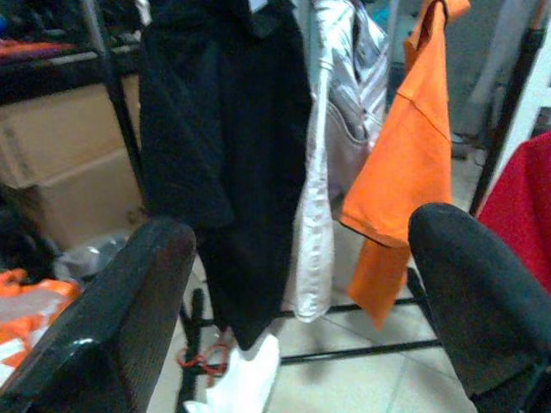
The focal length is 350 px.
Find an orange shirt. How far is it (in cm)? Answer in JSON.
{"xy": [406, 172], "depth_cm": 49.0}
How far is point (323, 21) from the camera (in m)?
0.464
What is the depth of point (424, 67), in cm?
45.3
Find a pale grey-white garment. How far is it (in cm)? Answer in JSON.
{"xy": [345, 125], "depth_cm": 53.2}
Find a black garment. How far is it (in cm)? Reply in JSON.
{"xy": [213, 161], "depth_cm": 47.0}
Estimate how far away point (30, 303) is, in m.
0.684
